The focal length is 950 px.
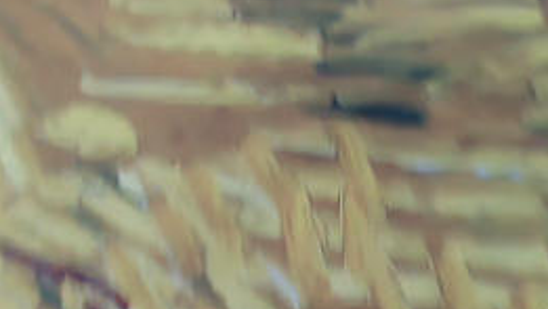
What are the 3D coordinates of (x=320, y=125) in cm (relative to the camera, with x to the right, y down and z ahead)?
(1.9, -1.2, 38.2)

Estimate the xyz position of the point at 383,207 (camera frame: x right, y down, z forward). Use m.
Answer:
(0.044, 0.021, 0.380)

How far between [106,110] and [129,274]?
2.61 inches

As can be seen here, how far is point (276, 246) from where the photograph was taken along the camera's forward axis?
38.2 cm

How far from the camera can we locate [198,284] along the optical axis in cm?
38.3

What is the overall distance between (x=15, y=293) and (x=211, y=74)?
117mm

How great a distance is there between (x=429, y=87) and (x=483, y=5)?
0.131 feet

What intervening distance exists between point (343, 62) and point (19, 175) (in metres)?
0.137

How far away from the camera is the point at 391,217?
380 mm

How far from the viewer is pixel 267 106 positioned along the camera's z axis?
383mm

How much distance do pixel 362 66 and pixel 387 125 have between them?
0.026 meters

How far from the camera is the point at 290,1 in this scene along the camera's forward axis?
0.384 metres

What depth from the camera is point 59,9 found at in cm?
38.8

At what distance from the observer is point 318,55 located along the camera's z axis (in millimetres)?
383

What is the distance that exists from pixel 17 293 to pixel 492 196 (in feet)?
0.636

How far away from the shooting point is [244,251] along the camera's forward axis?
15.05 inches

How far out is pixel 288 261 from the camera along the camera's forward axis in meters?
0.381

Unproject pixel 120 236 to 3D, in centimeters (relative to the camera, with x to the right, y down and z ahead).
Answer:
(-6.1, 3.3, 38.5)
